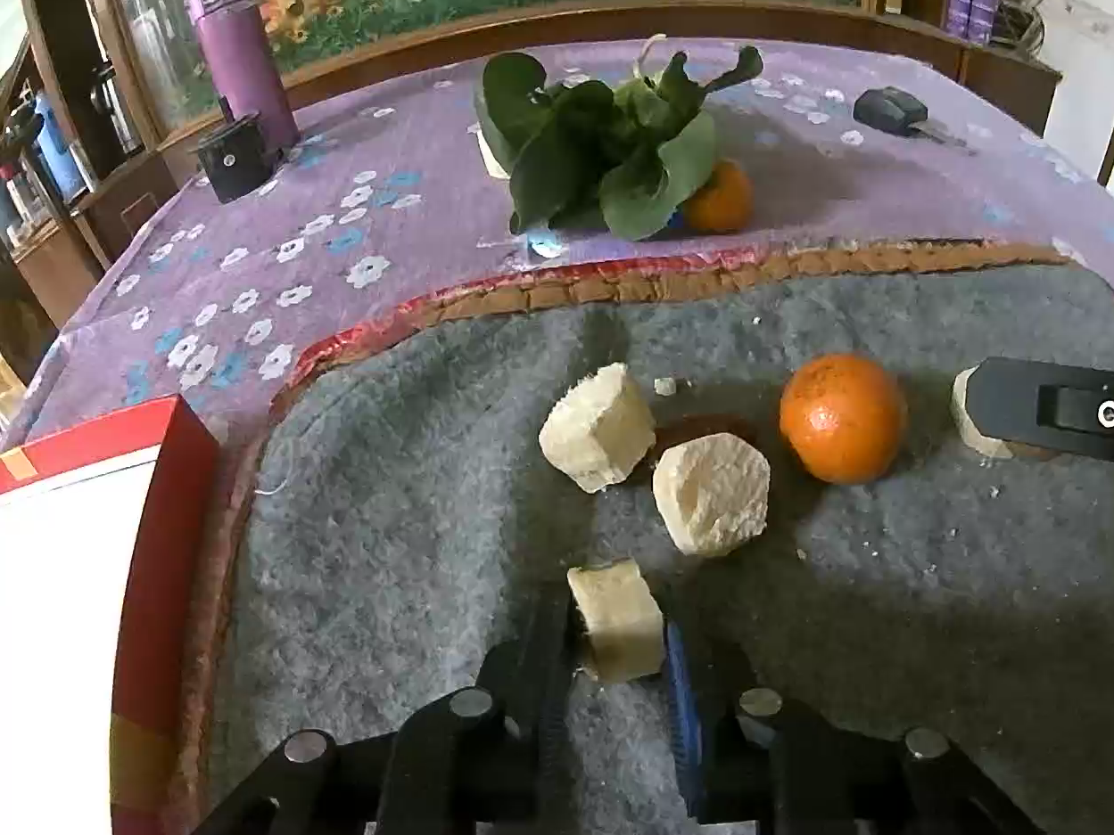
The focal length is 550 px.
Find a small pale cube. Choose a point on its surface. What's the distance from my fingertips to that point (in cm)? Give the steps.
Where the fingertips would meet: pixel (612, 598), depth ≈ 13.1 cm
Small pale cube: pixel (612, 617), depth ≈ 10.2 cm
Forward = object depth − fingertip depth = 10.2 − 13.1 = -2.9 cm
Right of the fingertips ≈ 0.0 cm
Down from the fingertips ≈ -0.4 cm
Straight-line distance = √(forward² + right² + down²) = √((-2.9)² + 0.0² + (-0.4)²) = 2.9 cm
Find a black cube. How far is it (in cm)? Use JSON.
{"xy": [231, 159], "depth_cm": 31.8}
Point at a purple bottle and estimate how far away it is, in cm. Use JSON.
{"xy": [240, 60], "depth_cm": 30.9}
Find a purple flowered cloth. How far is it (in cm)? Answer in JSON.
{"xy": [391, 229], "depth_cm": 25.6}
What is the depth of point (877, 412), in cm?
12.1
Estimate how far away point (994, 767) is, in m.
0.091
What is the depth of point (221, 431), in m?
0.179
